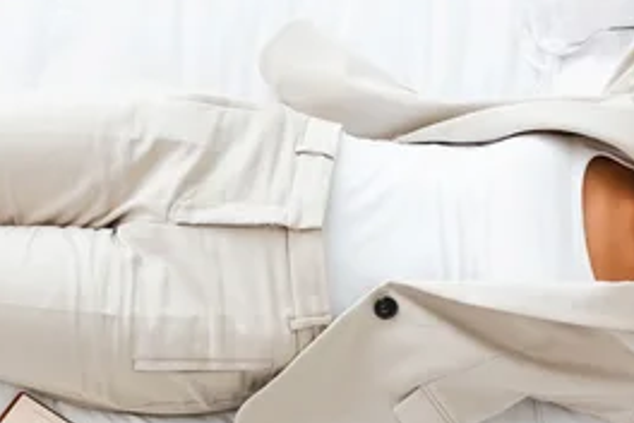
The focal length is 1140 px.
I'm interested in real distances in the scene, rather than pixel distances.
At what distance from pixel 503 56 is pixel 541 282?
0.44 m

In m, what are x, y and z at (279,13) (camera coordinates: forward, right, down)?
(1.63, -0.05, -0.28)

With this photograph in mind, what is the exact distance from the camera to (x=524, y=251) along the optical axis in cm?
137

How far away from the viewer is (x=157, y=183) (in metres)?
1.35

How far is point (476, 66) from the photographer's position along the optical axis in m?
1.64

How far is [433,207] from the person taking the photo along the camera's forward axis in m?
1.40

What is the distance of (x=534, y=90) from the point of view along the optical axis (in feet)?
5.38

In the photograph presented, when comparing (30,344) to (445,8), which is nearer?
(30,344)

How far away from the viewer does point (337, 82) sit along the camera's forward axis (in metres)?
1.48

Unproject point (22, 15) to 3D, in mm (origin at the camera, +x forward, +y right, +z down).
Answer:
(1556, -400, -266)

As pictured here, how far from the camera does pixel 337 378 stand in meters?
1.32

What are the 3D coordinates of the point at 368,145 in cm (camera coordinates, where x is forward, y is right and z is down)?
(145, 7, -8)

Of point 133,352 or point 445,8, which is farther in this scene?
point 445,8

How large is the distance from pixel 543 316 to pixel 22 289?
583 mm

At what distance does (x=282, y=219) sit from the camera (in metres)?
1.33

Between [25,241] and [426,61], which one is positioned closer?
[25,241]

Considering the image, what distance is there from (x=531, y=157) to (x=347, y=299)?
0.96ft

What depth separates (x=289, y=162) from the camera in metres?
1.38

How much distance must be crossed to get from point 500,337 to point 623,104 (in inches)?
13.5

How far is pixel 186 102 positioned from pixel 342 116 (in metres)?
0.22

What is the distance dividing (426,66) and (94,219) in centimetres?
54
